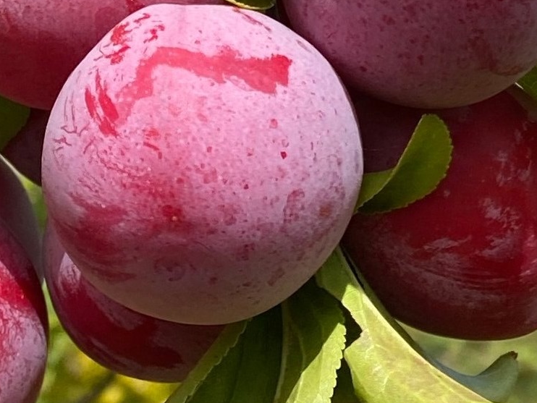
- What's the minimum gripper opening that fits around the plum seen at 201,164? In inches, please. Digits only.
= 2.2
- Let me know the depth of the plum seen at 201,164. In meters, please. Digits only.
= 0.258
